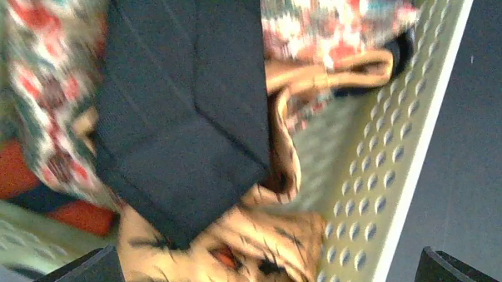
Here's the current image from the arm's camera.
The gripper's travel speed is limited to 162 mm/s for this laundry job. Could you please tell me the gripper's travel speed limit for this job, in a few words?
162 mm/s
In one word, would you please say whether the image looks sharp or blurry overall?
Blurry
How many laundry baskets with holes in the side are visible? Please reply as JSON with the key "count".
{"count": 1}
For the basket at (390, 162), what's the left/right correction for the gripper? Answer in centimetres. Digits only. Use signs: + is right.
6.6
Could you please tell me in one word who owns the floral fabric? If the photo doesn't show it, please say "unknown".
Unknown
